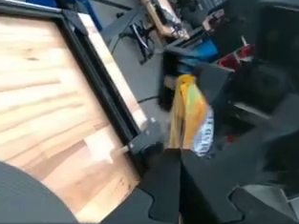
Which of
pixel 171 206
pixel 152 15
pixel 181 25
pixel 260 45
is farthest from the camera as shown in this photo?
pixel 181 25

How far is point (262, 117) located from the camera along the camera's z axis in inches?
8.31

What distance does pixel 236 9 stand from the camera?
4.574 meters

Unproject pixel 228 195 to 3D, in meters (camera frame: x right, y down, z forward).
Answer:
(0.018, 0.019, 0.071)

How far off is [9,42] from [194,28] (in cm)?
367.3

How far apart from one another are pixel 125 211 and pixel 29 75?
1.637ft

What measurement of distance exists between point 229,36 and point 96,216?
14.541 feet

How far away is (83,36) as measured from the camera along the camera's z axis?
714 millimetres

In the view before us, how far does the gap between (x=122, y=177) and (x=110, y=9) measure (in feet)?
11.058

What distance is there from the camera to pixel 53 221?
0.412 metres

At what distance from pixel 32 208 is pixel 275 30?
0.349 metres

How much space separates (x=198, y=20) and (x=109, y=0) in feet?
3.631

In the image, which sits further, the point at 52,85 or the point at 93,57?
the point at 93,57

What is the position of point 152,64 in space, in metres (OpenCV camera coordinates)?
(0.039, -0.640, 4.152)

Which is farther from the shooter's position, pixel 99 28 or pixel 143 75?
pixel 143 75

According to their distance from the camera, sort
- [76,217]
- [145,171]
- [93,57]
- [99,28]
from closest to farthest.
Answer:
[76,217] < [145,171] < [93,57] < [99,28]

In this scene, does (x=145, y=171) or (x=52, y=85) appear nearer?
(x=52, y=85)

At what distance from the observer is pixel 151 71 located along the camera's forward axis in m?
3.975

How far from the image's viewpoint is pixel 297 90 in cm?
21.0

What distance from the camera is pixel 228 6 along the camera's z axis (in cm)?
460.5

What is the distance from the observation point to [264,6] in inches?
8.15

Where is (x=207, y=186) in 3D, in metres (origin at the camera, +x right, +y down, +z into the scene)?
(0.014, 0.018, 0.076)

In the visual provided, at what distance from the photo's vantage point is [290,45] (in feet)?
0.680
